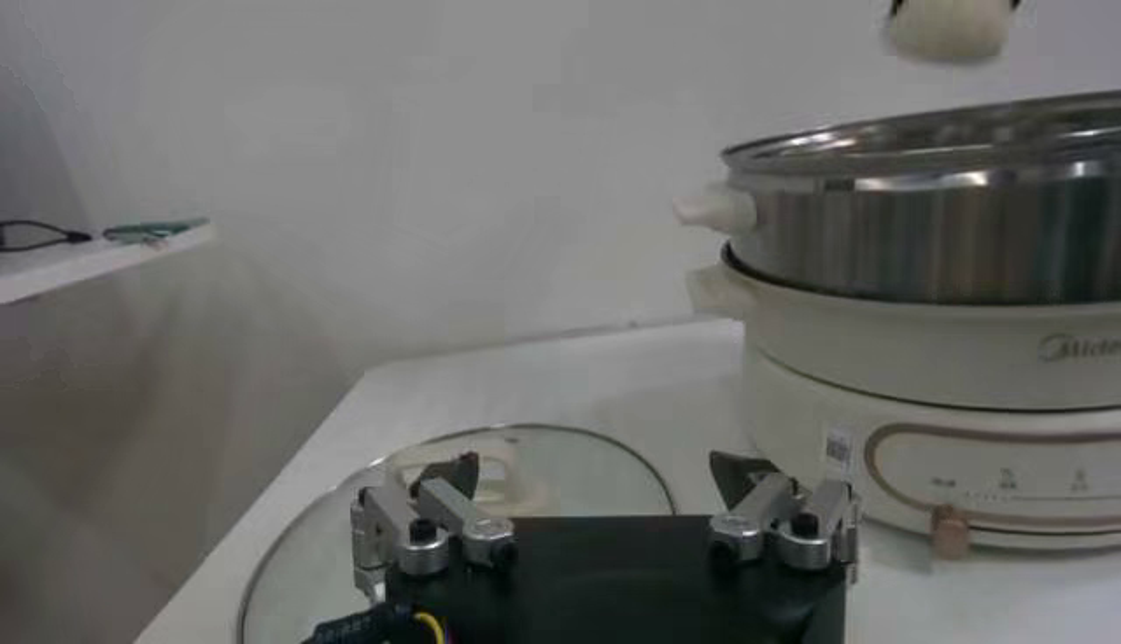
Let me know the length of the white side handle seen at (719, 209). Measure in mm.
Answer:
55
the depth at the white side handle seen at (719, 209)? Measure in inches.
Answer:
14.0
